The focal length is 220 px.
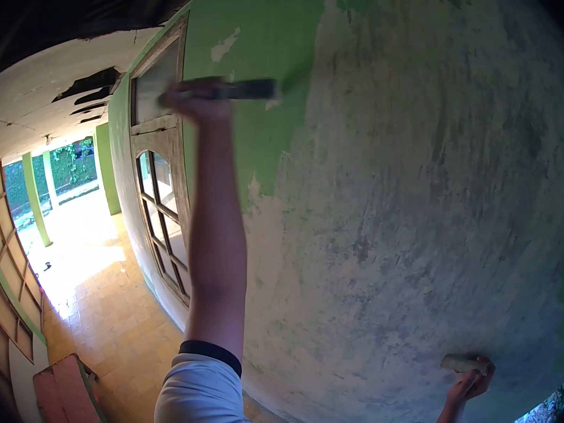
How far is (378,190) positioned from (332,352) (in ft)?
1.344

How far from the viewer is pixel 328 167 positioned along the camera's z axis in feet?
1.017

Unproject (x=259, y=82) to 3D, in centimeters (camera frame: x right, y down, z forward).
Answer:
(-3.9, -21.3, 31.1)

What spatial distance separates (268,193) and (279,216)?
1.89 inches

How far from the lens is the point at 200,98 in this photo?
11.10 inches

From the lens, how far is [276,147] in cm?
35.9

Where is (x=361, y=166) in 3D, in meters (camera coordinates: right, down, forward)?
(0.107, -0.062, 0.276)

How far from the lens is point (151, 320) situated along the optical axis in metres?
1.892

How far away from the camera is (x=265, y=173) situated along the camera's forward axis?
393 mm

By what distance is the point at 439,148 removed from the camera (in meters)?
0.201

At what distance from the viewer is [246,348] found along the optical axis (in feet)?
2.572

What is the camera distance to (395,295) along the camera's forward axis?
11.61 inches

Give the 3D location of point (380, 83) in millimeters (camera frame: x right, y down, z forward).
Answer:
(123, -165, 220)

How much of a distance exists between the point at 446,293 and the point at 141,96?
1336 millimetres

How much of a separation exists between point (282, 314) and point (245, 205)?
0.960 ft

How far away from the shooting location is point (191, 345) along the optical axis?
214 mm

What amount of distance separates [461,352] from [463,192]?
11.59 inches
